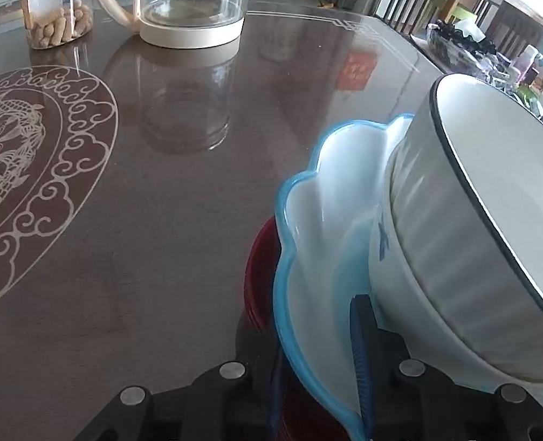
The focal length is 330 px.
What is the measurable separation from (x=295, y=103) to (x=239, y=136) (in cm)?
8.1

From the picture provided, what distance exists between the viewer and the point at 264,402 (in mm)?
70

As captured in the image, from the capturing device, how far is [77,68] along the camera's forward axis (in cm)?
30.7

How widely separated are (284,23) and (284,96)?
0.743ft

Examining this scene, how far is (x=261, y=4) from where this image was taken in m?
0.50

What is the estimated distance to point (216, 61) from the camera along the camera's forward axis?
347 mm

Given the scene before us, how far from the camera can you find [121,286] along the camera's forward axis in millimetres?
180

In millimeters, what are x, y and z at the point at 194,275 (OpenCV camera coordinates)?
(-46, 32, 193)

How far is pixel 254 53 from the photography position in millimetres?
374

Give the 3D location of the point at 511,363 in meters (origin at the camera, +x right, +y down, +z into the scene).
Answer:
(0.063, 0.039, 0.066)

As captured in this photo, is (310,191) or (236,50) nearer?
(310,191)

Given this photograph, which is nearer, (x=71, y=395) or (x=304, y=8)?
(x=71, y=395)

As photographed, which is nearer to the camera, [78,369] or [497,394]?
[497,394]

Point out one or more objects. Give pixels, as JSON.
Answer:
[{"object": "blue plate", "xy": [328, 228]}]

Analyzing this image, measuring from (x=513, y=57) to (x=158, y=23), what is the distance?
3.20 m

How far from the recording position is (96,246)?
19.2 centimetres

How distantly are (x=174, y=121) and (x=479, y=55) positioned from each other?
0.76m

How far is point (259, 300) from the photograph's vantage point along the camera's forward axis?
136 millimetres
